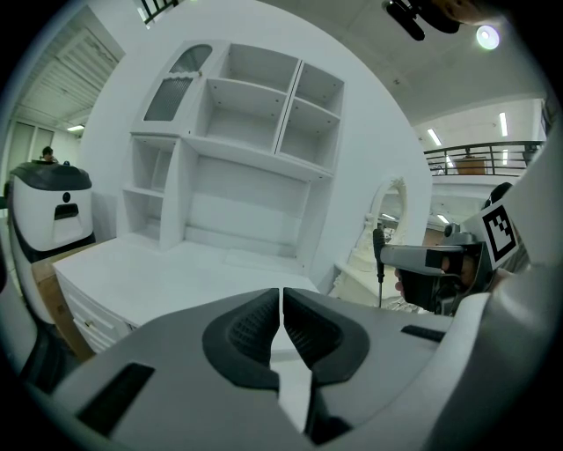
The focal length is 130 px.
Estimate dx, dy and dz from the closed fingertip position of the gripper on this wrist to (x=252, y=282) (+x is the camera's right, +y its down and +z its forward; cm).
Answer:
(-11.7, 18.6, 40.3)

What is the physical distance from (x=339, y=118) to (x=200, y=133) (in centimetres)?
75.0

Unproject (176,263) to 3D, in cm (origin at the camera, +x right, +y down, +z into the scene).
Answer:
(-43.1, 16.8, 46.4)

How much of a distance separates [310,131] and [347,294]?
114.5cm

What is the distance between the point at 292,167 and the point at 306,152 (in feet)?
0.927

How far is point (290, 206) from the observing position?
0.848m

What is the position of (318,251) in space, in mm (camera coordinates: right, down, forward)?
(287, 205, 949)

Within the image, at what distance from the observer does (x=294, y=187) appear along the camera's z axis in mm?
834

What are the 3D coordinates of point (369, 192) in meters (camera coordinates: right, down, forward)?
(0.744, -0.260, 0.979)

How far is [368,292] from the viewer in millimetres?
667

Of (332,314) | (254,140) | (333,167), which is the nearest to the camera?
(332,314)

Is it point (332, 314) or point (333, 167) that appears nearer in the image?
point (332, 314)

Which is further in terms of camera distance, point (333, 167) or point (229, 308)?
point (333, 167)

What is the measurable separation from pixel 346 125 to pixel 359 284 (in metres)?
1.152

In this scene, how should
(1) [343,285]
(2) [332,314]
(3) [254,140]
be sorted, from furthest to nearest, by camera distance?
(1) [343,285] > (3) [254,140] > (2) [332,314]

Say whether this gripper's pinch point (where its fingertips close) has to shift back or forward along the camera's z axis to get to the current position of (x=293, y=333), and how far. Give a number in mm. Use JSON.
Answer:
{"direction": "back", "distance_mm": 21}

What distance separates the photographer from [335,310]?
0.066 metres

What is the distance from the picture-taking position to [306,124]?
2.270ft

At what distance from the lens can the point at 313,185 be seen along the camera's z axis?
0.799m

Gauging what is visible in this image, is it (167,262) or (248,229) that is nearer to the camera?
(167,262)

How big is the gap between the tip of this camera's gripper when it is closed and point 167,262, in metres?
0.594

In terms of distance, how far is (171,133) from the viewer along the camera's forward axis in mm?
411

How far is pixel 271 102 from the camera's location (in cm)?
56.2

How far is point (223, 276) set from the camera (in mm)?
496

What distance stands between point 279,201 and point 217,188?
1.252 ft

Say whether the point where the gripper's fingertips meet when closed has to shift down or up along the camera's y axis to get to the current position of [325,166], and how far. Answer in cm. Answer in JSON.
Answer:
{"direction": "up", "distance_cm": 35.5}

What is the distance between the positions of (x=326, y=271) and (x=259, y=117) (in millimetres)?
1203
